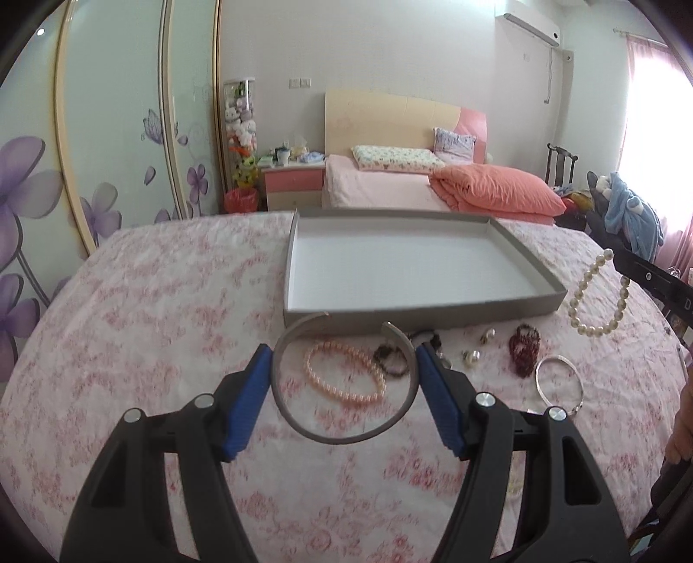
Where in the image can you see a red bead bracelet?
(524, 349)

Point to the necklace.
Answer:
(600,299)

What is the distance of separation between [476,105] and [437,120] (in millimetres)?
496

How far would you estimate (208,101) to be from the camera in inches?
57.84

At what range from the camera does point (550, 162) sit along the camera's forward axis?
1.795 metres

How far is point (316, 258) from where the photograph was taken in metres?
0.327

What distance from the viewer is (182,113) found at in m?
1.136

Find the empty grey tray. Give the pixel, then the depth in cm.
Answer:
[416, 310], 21.8 cm

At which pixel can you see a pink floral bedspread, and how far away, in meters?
(152, 325), 0.225 meters

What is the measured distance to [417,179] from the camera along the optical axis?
1.661 m

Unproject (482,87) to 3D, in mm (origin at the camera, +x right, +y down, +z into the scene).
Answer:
(1280, -1825, 1732)

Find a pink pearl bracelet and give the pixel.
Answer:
(344, 377)

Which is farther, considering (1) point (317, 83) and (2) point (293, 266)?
(1) point (317, 83)

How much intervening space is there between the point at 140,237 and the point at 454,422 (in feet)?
1.750

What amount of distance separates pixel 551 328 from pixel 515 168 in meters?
2.898

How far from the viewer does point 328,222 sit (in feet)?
1.243

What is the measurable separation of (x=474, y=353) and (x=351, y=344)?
110mm

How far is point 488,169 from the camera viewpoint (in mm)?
1187

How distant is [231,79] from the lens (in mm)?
1519

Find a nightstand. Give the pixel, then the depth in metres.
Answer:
(295,182), 1.846 metres

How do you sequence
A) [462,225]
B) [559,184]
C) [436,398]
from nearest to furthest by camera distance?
1. [436,398]
2. [462,225]
3. [559,184]

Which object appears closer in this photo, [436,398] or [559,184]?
[436,398]

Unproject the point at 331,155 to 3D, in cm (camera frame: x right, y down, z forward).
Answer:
(-11.0, -103.3, 199.2)
